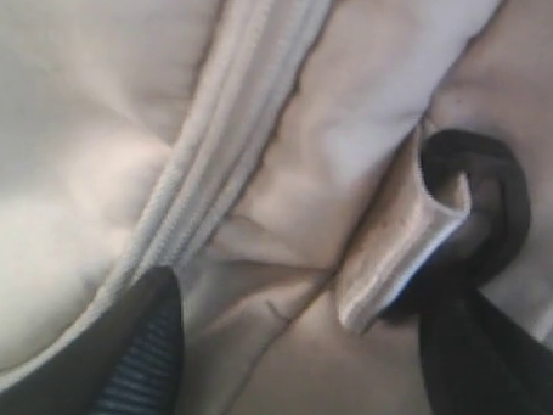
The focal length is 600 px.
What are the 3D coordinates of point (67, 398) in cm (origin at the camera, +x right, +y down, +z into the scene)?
(-2.5, 2.3, 7.7)

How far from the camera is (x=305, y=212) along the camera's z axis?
10.8 cm

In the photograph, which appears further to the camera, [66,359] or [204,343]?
[204,343]

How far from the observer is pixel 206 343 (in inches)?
4.75

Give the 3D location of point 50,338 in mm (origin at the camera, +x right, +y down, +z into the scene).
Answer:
(-46, 27, 129)

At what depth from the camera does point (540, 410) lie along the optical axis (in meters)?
0.072

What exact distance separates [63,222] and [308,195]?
50 millimetres

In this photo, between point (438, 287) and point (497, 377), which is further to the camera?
point (438, 287)

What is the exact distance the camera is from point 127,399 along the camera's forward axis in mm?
88

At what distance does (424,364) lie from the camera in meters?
0.115

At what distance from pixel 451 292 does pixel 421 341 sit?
17mm

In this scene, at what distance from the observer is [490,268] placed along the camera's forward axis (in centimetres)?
11.1

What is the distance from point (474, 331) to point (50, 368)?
0.061 m

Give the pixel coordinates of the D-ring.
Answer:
(491, 194)

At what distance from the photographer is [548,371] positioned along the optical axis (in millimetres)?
82

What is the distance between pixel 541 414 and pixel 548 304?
45mm

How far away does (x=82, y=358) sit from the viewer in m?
0.087
